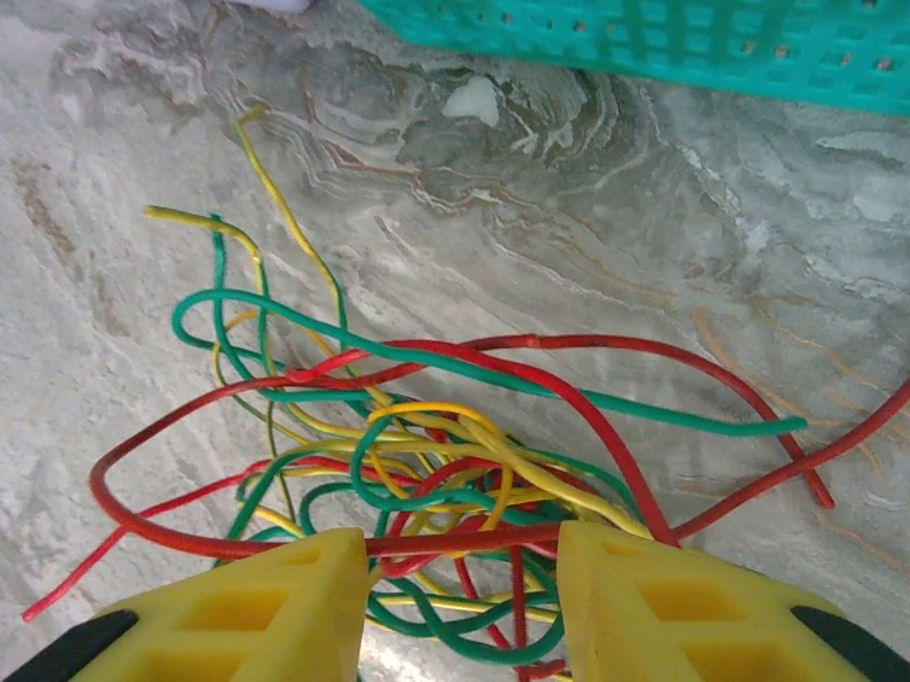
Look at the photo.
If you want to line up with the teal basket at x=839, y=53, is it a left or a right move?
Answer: right
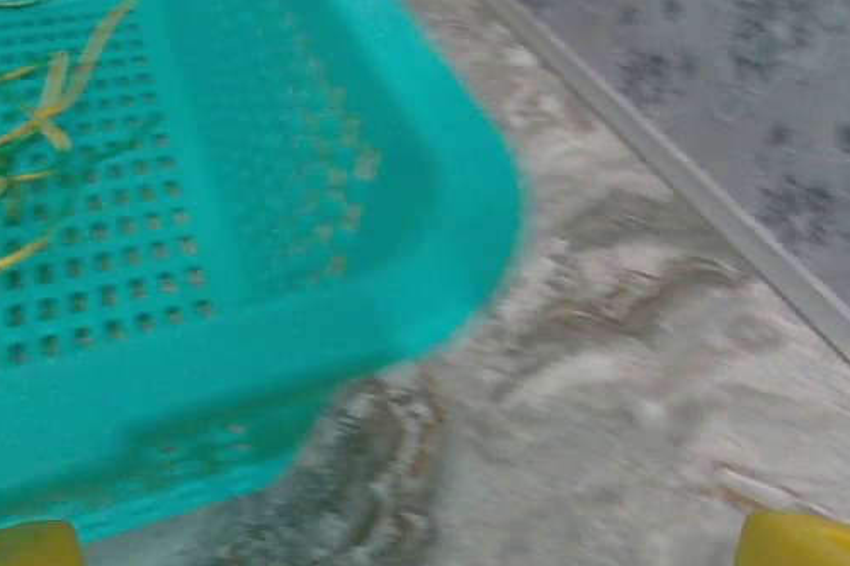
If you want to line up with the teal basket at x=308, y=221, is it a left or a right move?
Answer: left
